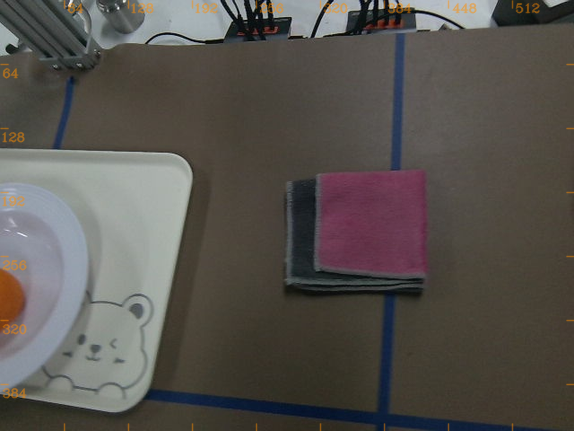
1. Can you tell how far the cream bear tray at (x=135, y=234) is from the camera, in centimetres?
Roughly 43.1 cm
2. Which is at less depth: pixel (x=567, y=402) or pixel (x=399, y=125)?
Pixel (x=567, y=402)
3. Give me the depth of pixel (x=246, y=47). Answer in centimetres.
Roughly 49.0 cm
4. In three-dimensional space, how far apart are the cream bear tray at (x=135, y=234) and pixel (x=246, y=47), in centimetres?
Roughly 25.2 cm
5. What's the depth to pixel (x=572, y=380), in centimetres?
Roughly 36.1 cm
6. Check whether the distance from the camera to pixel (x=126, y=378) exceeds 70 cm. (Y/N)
N
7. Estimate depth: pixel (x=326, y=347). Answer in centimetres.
Roughly 38.9 cm
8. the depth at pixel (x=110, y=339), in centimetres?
Roughly 40.4 cm
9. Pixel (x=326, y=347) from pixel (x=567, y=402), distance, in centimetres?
Roughly 21.4 cm
